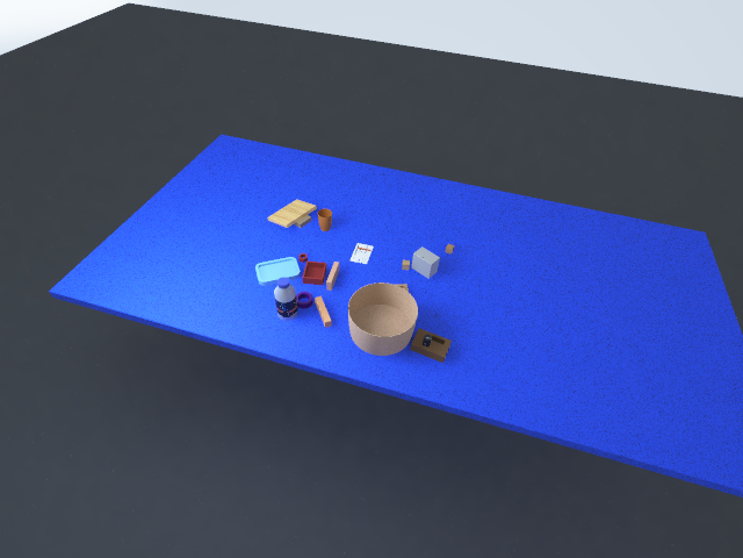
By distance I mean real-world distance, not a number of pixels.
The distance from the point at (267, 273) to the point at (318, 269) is 15.1 centimeters.
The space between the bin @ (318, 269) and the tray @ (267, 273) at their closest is 1.4 centimeters.
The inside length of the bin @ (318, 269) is 6.2 centimeters.
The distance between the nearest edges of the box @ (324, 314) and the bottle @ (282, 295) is 5.3 centimeters.
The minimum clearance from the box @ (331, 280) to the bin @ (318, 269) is 1.6 centimeters.
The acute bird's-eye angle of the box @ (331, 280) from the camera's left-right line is 78 degrees.
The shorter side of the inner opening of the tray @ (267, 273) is 6.7 centimeters.
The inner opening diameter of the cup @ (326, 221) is 4.4 centimeters.
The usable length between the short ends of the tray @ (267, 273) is 10.7 centimeters.
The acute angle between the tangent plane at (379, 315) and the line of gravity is 90 degrees.
